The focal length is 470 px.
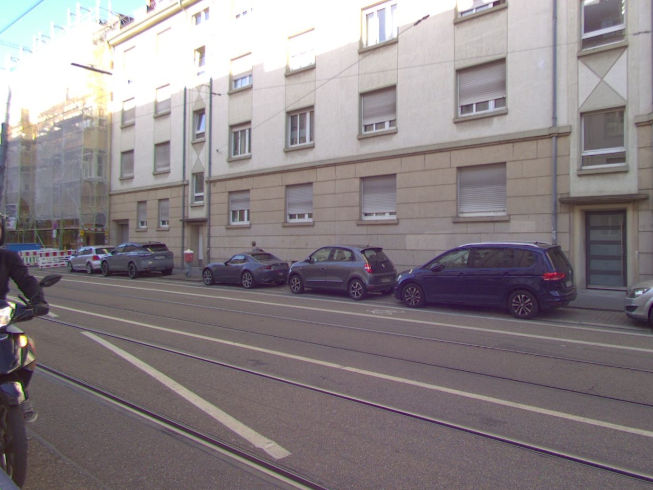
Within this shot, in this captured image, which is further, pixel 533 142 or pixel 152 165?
pixel 152 165

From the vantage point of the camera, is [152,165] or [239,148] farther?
[152,165]

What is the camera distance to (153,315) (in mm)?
10031

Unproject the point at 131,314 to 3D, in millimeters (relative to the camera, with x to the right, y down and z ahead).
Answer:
(-4092, 1413, 10277)

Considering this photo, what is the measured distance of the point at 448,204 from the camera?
1555 centimetres

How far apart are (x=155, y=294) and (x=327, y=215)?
24.3ft

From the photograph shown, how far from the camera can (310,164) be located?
19.7 meters

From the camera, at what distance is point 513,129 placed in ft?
46.2

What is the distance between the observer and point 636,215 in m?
11.9

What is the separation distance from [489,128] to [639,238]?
5.34 m

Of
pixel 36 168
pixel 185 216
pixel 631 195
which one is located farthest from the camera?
pixel 36 168

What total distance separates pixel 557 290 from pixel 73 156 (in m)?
31.1

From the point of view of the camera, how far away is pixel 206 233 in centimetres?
2487

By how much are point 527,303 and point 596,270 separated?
4537 mm

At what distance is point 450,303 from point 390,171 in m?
7.20

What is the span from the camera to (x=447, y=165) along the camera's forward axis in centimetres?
1561

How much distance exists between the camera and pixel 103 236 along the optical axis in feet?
108

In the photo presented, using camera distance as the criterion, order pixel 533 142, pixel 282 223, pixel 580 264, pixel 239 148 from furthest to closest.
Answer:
1. pixel 239 148
2. pixel 282 223
3. pixel 533 142
4. pixel 580 264

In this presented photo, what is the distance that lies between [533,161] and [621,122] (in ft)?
12.4

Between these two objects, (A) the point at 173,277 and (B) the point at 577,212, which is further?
(A) the point at 173,277

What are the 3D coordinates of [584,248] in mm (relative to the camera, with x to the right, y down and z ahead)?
(7313, 95, 12932)

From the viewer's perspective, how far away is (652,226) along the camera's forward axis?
11.7 meters

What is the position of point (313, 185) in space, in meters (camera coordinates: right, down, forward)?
(-0.54, -2.45, 19.85)
